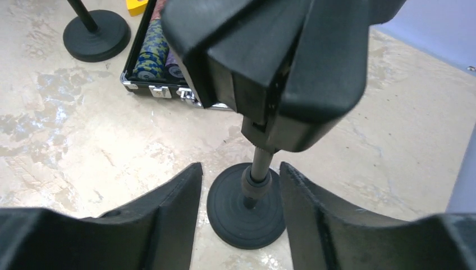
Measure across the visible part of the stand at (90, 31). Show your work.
True size ≈ 11.1 cm
Edges: (65, 28), (129, 37)
Size in pixels = √((129 - 65)² + (37 - 28)²) = 65 px
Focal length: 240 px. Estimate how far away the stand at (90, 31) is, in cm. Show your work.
Depth = focal length × true size / size in pixels = 240 × 11.1 / 65 = 41.0 cm
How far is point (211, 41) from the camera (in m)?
0.07
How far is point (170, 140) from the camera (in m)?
0.36
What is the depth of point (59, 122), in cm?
36.2
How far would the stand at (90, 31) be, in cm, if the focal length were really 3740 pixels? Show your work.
Depth = focal length × true size / size in pixels = 3740 × 11.1 / 65 = 638.7 cm
